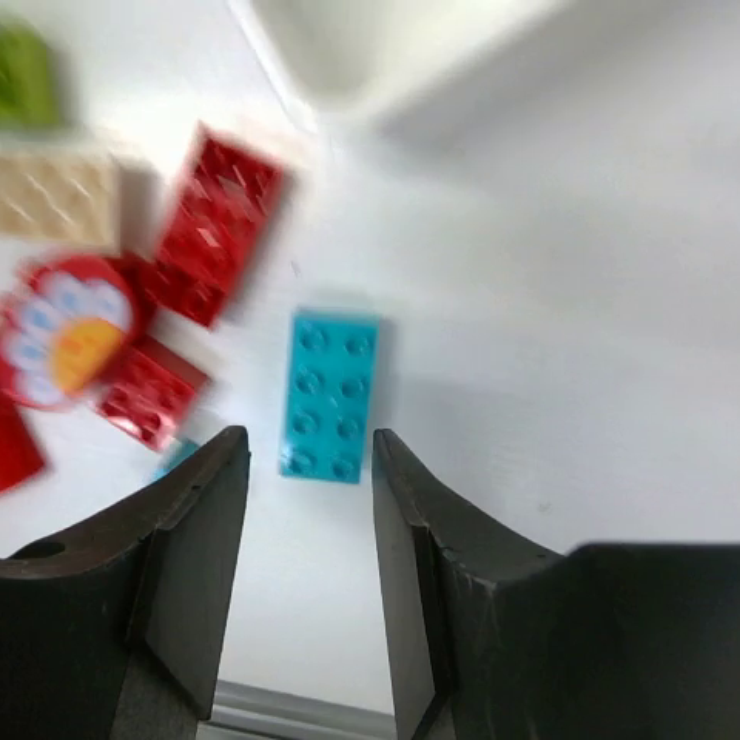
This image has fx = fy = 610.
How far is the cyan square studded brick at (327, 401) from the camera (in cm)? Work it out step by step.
Physical span ≈ 6.1 cm
Edges: (319, 478), (337, 315)
Span in the image = √((337 − 319)² + (478 − 315)²) = 164 px
Distance from the camera = focal length × physical span / span in the image = 610 × 6.1 / 164 = 22.7 cm
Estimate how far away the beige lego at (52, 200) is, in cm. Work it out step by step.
Physical span ≈ 3.0 cm
Edges: (52, 150), (52, 241)
Span in the image = 241 − 150 = 91 px
Distance from the camera = focal length × physical span / span in the image = 610 × 3.0 / 91 = 20.1 cm
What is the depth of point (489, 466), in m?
0.244
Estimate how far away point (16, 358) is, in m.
0.211
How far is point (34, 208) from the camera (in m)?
0.207
